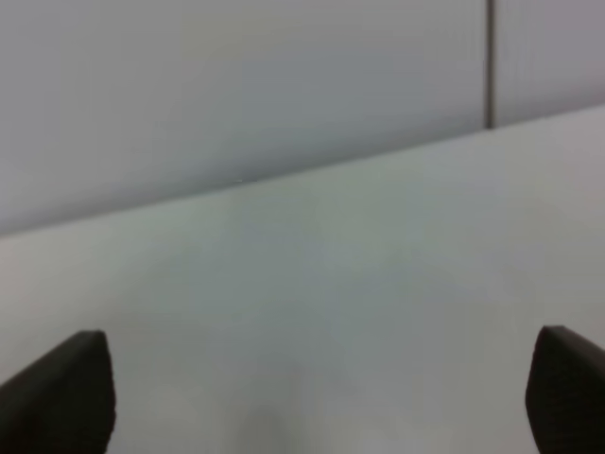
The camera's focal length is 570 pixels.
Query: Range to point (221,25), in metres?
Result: Estimated at 0.298 m.
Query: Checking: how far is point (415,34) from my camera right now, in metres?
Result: The depth is 0.302 m.
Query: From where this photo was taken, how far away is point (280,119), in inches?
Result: About 12.5 in.
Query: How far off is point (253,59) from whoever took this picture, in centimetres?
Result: 30.5 cm from the camera.
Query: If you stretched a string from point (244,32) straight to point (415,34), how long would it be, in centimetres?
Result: Just about 8.9 cm.
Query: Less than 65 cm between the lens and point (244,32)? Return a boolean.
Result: true
